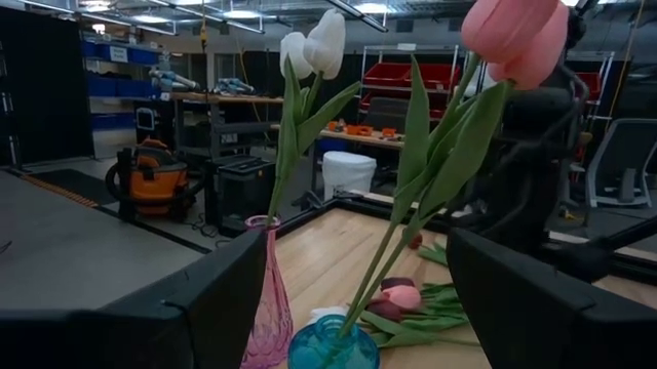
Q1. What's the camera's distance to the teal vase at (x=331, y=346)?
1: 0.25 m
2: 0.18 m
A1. 1

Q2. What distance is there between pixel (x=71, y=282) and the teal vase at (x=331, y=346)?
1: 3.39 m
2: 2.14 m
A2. 2

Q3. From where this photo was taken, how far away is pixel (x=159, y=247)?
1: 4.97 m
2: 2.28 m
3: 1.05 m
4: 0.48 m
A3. 2

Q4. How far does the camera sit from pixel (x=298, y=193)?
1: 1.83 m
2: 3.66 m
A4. 2

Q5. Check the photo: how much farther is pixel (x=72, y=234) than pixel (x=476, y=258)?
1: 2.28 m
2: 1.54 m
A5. 1

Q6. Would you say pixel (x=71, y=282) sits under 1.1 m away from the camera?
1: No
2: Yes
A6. 1

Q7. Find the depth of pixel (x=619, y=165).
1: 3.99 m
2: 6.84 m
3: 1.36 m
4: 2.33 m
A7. 4

